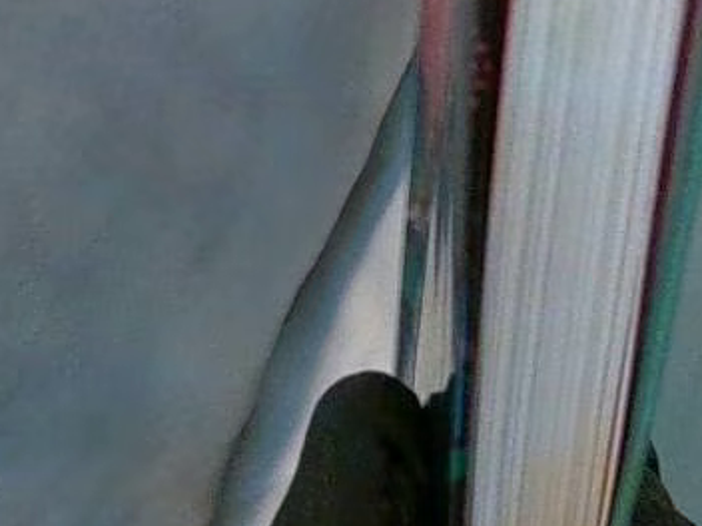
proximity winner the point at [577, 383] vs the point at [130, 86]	the point at [577, 383]
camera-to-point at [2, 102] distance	20.6 cm
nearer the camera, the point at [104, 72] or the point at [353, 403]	the point at [353, 403]
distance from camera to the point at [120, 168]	22.0 cm
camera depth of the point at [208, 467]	27.5 cm
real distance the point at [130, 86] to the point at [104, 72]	0.7 cm
